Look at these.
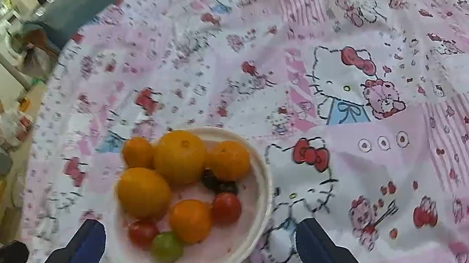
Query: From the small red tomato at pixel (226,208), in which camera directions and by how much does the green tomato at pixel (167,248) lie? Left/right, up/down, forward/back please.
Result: left: 57mm; down: 41mm; back: 3mm
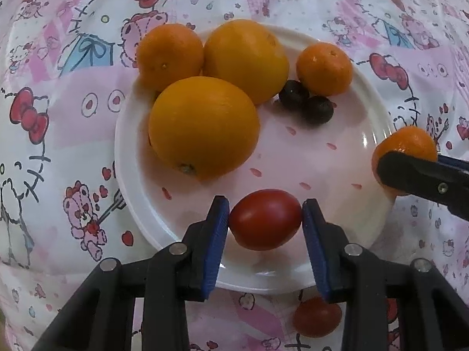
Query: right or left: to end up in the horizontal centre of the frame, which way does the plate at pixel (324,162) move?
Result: left
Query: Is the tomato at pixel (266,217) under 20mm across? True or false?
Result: false
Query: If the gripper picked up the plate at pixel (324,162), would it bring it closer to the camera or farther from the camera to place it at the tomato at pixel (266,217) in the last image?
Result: closer
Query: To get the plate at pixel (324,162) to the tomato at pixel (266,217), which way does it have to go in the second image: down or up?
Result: down
